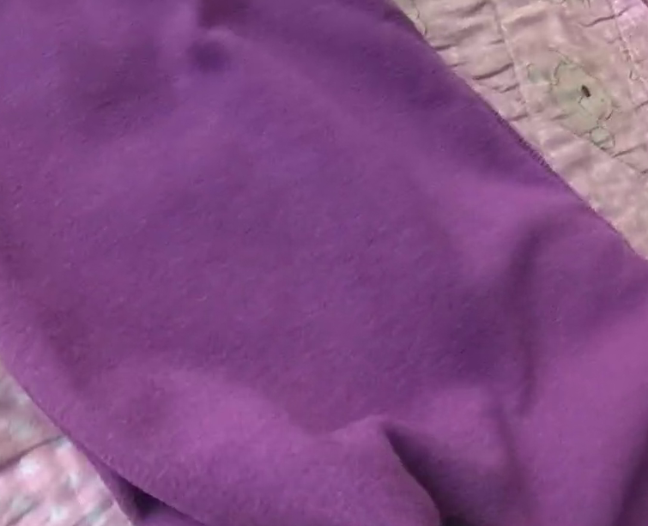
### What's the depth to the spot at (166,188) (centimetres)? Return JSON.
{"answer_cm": 17.8}

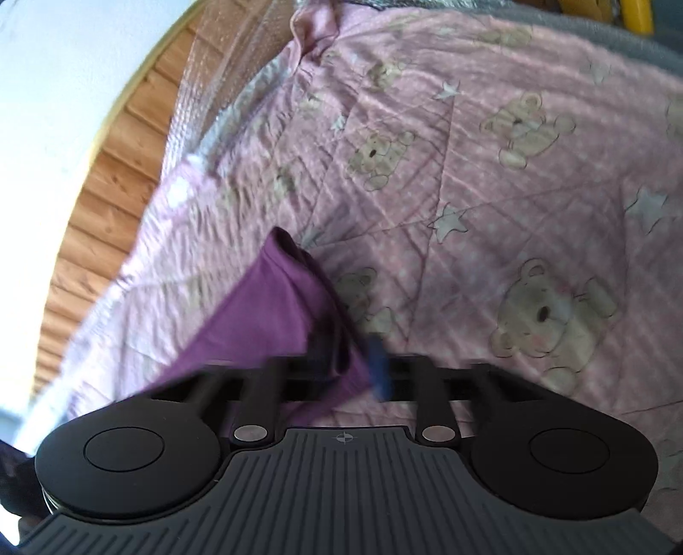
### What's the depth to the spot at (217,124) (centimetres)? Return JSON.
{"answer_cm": 41.9}

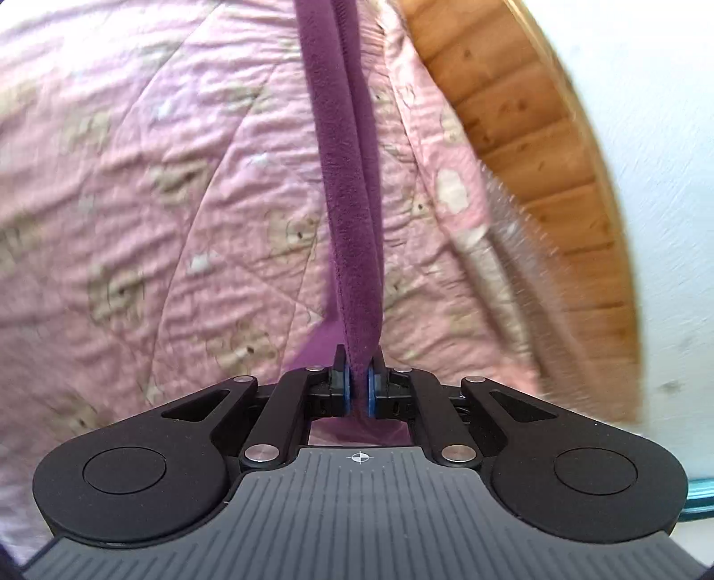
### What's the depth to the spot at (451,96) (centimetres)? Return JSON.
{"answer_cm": 44.2}

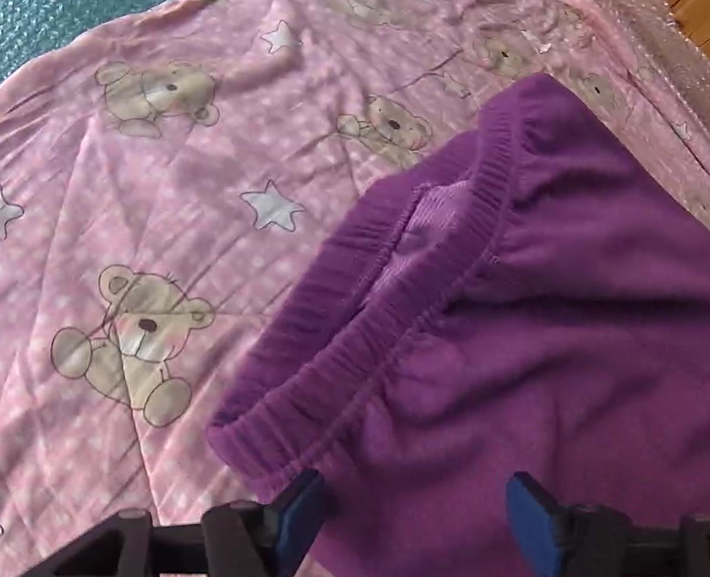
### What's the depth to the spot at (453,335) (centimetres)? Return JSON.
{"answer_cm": 21.8}

